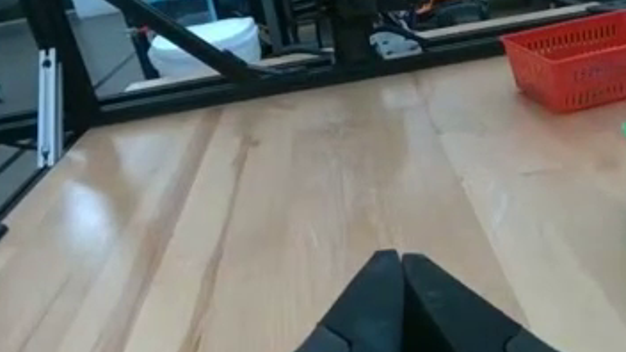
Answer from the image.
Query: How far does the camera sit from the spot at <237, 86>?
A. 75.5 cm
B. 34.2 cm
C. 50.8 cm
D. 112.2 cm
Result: A.
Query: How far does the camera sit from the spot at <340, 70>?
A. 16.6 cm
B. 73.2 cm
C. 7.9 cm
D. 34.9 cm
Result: B.
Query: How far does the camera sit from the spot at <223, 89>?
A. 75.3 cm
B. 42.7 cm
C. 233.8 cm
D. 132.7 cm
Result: A.
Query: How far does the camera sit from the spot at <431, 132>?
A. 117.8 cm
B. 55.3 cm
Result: B.
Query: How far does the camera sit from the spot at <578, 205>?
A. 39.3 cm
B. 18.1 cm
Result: A.
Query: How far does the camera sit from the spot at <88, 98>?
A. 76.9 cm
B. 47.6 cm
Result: A.
